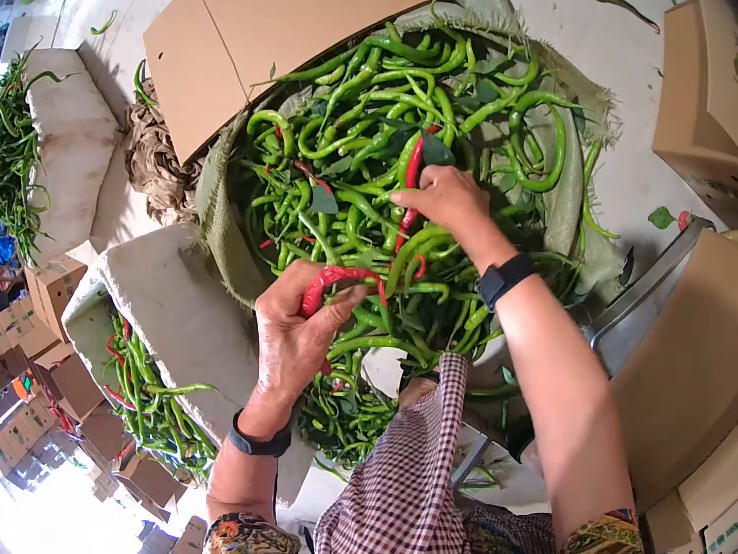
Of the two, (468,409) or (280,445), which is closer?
(280,445)

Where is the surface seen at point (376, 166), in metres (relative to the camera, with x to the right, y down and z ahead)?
(0.012, -0.177, 0.468)

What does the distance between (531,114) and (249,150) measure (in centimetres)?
43.4

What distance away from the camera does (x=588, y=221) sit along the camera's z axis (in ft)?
1.26

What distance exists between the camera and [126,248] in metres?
0.41

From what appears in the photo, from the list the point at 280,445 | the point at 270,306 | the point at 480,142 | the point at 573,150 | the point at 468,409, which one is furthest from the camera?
the point at 468,409

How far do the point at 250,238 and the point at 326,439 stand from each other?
18.71 inches

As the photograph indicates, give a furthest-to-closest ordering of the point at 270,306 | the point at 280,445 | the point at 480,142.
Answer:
the point at 480,142, the point at 280,445, the point at 270,306

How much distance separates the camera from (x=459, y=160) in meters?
0.38

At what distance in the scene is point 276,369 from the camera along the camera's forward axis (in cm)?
23.8

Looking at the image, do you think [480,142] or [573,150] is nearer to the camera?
[573,150]

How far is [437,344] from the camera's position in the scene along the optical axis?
0.46 meters

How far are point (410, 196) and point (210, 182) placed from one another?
0.30m

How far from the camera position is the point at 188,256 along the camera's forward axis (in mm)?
485

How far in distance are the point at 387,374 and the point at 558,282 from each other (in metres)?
0.37

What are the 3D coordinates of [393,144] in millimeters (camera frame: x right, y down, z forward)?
(34, -176, 379)

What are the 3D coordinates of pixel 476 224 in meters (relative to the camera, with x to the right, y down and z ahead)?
(0.098, -0.048, 0.263)

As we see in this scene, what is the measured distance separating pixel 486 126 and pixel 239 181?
0.41 meters

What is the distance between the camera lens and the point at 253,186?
46.9 cm

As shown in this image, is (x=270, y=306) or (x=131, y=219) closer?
(x=270, y=306)

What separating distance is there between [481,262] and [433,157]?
160 mm

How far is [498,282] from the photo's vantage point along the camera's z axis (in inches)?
10.07

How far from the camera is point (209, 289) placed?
494 mm
